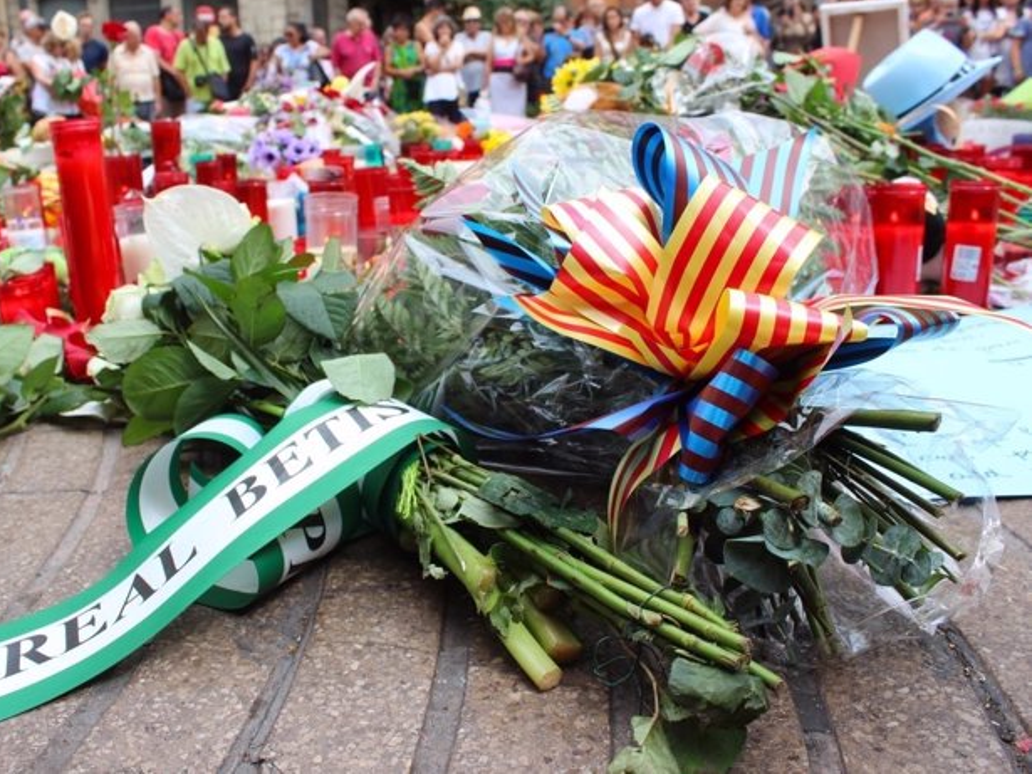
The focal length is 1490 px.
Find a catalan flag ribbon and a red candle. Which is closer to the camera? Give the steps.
Catalan flag ribbon: at (702, 299), depth ≈ 101.4 cm
Red candle: at (86, 217), depth ≈ 160.3 cm
Compare the depths: 101.4 < 160.3
Answer: catalan flag ribbon
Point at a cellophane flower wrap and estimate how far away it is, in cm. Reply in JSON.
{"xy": [598, 385], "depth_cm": 111.3}
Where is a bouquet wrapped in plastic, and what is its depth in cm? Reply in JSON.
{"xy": [683, 355], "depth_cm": 101.5}
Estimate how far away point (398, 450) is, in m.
1.104
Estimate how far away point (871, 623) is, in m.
1.031
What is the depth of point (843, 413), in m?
0.967
